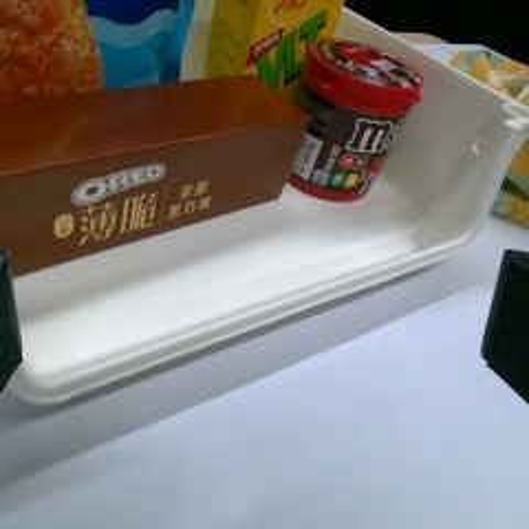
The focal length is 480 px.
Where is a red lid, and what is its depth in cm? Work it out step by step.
Pixel: (366, 73)
Endpoints: (309, 59), (420, 96)
Apparent size = sqrt((420 - 309)**2 + (96 - 59)**2) = 117 px
Physical size ~ 6.1 cm
Depth = focal length * physical size / apparent size = 480 * 6.1 / 117 = 25.0 cm
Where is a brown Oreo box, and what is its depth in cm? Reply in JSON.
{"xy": [84, 175], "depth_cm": 18.2}
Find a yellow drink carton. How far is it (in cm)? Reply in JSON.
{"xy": [272, 42], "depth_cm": 27.3}
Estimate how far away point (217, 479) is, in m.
0.158
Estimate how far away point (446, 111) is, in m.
0.271
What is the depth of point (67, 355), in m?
0.180
